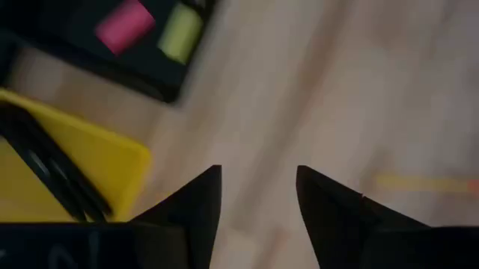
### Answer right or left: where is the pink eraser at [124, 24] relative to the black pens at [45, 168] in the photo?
Right

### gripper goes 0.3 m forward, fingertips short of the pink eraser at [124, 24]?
Nope

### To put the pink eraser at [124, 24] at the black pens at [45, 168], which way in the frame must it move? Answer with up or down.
Down

